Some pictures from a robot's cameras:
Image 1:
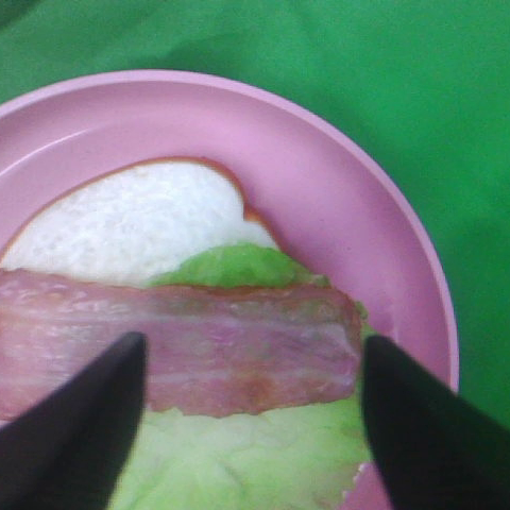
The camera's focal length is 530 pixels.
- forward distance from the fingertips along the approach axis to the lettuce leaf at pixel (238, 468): 4.3cm.
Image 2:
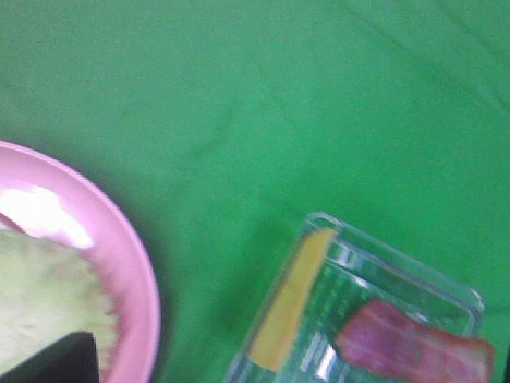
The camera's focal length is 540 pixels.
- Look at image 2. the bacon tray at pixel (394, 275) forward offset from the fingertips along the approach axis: 23.0cm.
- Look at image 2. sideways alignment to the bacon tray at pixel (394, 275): Right: 6.4cm.
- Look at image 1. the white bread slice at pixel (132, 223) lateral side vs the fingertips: Left.
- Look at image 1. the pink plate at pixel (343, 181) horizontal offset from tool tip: Right: 3.2cm.
